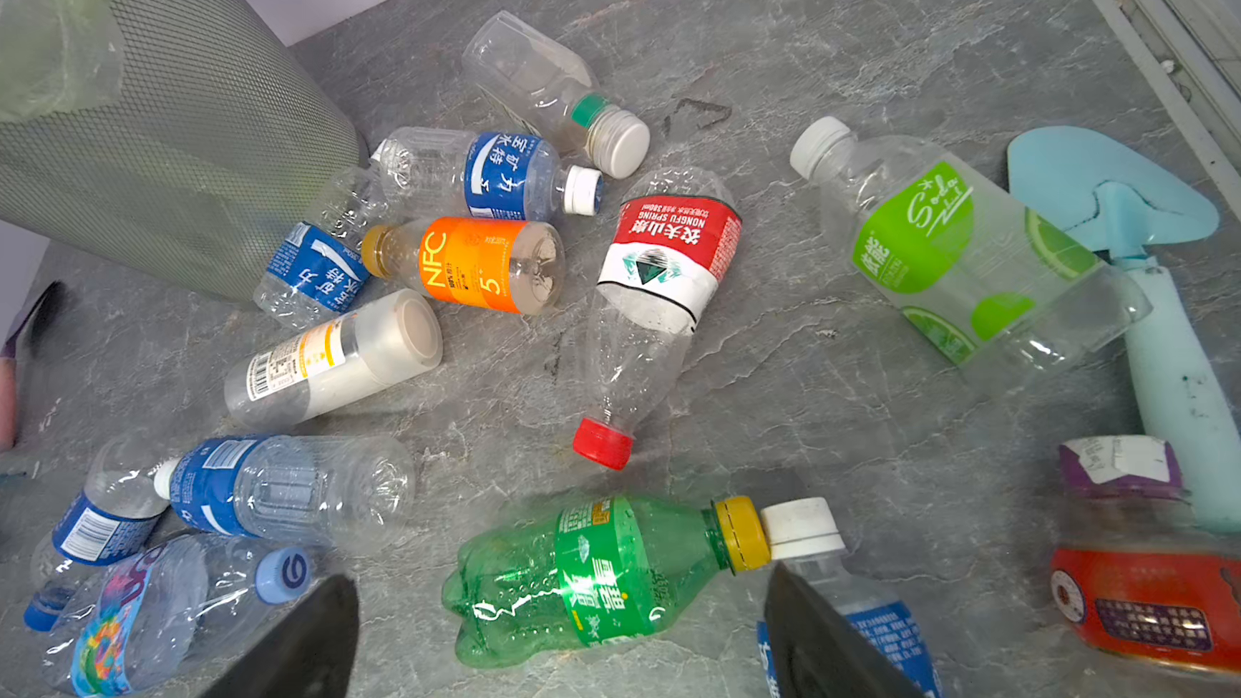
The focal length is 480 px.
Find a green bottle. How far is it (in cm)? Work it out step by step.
Position in the image: (589, 576)
Endpoints: (445, 606), (764, 535)
Apparent span = √((764 − 445)² + (606 − 535)²) = 327 px
Real span ≈ 15.8 cm
Depth = focal length × real span ÷ apparent span = 480 × 15.8 ÷ 327 = 23.2 cm
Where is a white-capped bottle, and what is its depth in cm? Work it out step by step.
Position in the image: (370, 349)
Endpoints: (227, 409), (436, 320)
Apparent span = √((436 − 227)² + (409 − 320)²) = 227 px
Real span ≈ 16.3 cm
Depth = focal length × real span ÷ apparent span = 480 × 16.3 ÷ 227 = 34.5 cm
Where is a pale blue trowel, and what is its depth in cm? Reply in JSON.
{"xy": [1081, 179], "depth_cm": 23.9}
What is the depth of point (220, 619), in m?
0.328
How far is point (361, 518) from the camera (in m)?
0.295
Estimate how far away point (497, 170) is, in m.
0.329
